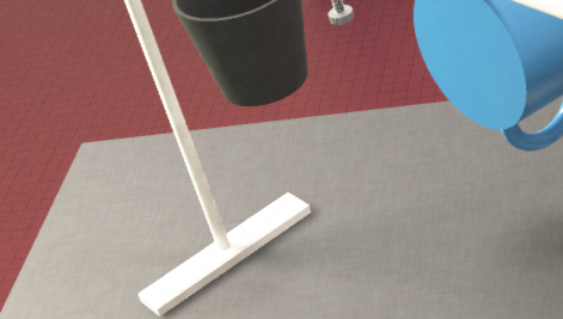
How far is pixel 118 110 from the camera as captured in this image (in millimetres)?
2841

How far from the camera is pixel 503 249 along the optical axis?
114.1 centimetres

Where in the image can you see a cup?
(254, 40)

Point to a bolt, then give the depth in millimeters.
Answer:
(340, 10), 821 millimeters

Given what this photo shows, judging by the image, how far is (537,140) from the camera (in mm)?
784

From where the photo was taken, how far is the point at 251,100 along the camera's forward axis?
3.370ft

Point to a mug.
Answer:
(518, 42)

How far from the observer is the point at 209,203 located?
118.8cm

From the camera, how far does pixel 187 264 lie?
121.5 centimetres
